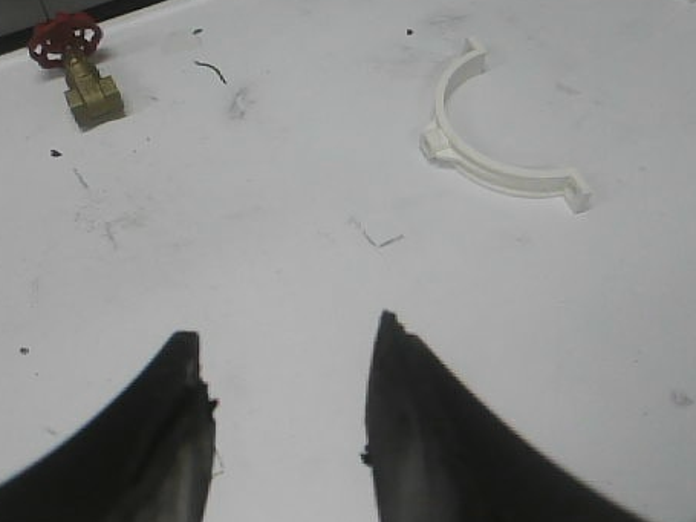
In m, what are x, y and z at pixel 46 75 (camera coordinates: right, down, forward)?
(-0.217, -0.133, 0.522)

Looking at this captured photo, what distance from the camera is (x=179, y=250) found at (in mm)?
447

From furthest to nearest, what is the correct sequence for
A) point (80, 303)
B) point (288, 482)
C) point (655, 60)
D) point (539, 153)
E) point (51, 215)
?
point (655, 60)
point (539, 153)
point (51, 215)
point (80, 303)
point (288, 482)

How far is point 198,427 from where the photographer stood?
10.9 cm

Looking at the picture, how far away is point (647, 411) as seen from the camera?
40.0 cm

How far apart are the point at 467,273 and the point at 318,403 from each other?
117 mm

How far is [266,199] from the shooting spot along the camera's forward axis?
469mm

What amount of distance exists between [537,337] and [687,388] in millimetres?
76

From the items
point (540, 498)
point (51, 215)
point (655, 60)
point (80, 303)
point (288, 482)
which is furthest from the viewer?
point (655, 60)

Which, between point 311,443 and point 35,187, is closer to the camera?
point 311,443

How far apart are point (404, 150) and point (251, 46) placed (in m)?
0.148

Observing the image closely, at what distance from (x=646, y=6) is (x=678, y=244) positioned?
0.725ft

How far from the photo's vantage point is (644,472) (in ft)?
1.257

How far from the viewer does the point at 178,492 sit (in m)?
0.097

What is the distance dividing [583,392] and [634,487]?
5.0cm

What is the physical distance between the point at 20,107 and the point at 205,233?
0.572ft

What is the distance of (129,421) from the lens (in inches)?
3.54

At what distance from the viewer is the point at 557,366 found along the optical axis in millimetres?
412

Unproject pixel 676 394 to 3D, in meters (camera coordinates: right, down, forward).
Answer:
(0.168, 0.067, 0.406)

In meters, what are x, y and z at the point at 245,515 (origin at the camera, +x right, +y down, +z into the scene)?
(-0.049, 0.121, 0.366)

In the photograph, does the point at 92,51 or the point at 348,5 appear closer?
the point at 92,51

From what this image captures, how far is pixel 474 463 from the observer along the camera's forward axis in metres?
0.084

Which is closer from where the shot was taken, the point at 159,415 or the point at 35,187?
the point at 159,415
